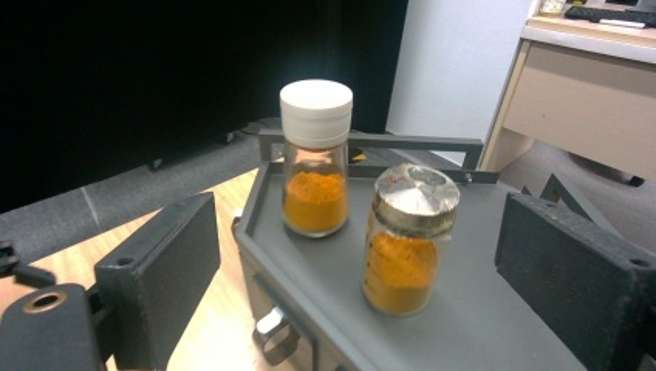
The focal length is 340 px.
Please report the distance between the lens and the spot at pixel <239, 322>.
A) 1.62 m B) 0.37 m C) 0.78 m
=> B
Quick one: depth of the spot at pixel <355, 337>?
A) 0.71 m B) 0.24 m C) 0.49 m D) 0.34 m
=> B
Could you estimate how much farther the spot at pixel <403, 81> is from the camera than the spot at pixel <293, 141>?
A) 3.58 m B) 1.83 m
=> B
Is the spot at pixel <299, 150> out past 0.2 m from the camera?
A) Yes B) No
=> A
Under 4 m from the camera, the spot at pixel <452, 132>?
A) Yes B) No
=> A
